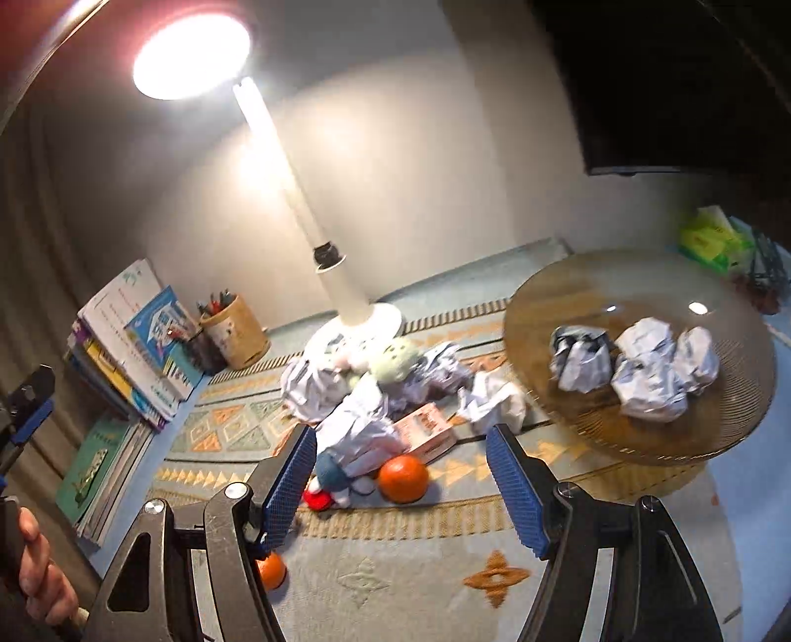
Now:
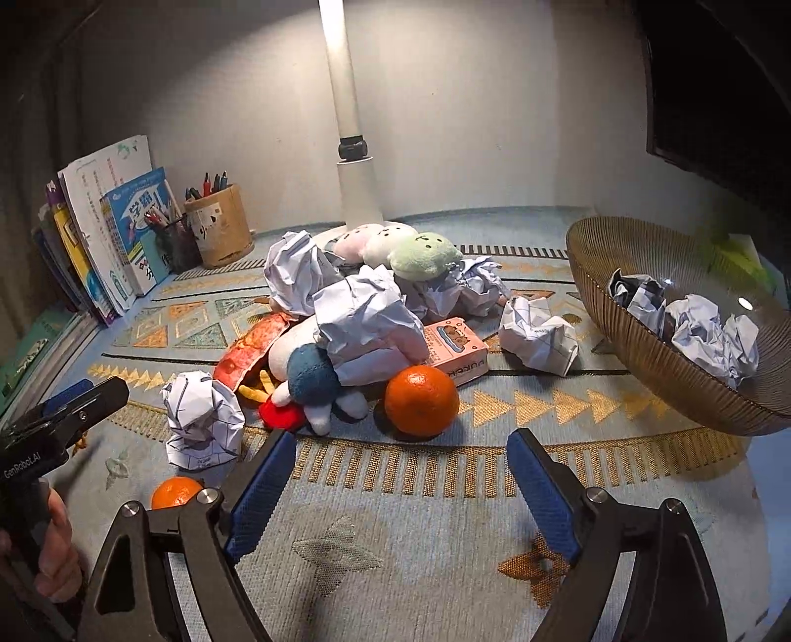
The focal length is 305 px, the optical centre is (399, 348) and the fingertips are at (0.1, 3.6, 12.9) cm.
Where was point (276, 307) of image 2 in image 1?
[298, 418]
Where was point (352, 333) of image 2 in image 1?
[346, 449]
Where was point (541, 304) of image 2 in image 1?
[497, 373]
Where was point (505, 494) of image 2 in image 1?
[467, 532]
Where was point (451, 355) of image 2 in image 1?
[424, 439]
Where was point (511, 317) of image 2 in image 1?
[461, 404]
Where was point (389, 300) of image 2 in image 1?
[365, 423]
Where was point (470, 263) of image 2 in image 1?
[433, 355]
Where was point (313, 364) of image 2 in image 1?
[329, 466]
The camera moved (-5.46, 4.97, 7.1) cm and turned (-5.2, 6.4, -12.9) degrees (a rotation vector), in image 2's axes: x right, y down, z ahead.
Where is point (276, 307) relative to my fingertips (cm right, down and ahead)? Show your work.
Match in image 1: (298, 418)
Lens distortion: too large to triangulate
Depth ≈ 22.5 cm
Right of the camera ≈ -9.7 cm
Down from the camera ≈ -3.3 cm
From the fingertips = (right, down, depth) - fingertips = (-9.7, -3.3, 22.5) - (0.1, 3.6, 12.9) = (-9.8, -6.9, 9.6) cm
Is that point where the fingertips would close? no
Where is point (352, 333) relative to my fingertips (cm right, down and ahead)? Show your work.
Match in image 1: (346, 449)
Lens distortion: too large to triangulate
Depth ≈ 14.6 cm
Right of the camera = (x - centre x) * depth / focal length = (352 - 399) * 14.6 / 305 = -2.2 cm
Down from the camera = (y - centre y) * depth / focal length = (333 - 348) * 14.6 / 305 = -0.7 cm
From the fingertips = (right, down, depth) - fingertips = (-2.2, -0.7, 14.6) - (0.1, 3.6, 12.9) = (-2.3, -4.3, 1.7) cm
Is that point where the fingertips would close? no
